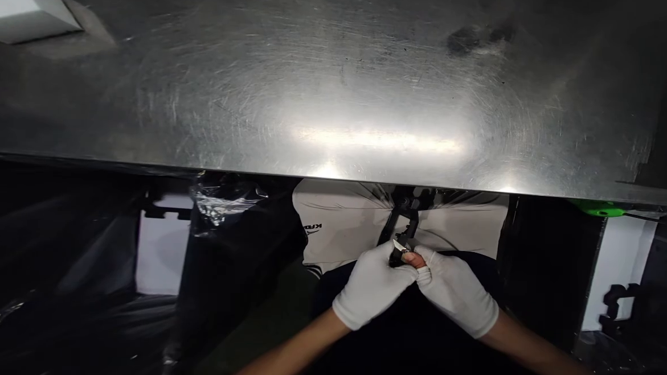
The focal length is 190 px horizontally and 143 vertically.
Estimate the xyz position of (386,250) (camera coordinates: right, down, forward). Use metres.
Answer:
(0.068, 0.115, 0.253)

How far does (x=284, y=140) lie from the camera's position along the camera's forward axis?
0.769 feet

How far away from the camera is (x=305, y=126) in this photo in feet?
0.743

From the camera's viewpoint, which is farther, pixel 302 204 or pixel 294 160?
pixel 302 204

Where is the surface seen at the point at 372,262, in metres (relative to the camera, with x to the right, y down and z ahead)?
(0.047, 0.127, 0.241)

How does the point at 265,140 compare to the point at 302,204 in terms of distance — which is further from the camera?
the point at 302,204

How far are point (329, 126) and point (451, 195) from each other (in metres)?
0.264

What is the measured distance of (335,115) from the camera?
216 millimetres

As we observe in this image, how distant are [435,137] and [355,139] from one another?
0.288 ft

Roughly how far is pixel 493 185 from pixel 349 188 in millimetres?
245

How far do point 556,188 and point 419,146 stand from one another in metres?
0.193

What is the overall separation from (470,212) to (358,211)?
0.693 feet

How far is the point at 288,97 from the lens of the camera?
0.229 metres

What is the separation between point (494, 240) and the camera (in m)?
0.285

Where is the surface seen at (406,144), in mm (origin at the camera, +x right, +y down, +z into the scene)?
(75, -64, 195)

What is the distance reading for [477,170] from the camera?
17.3cm

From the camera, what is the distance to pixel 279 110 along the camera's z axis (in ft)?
0.765

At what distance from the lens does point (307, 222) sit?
0.393 meters

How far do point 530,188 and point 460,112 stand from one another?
0.152 m

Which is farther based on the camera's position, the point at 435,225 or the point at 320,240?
the point at 320,240

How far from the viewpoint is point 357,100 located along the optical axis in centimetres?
20.7
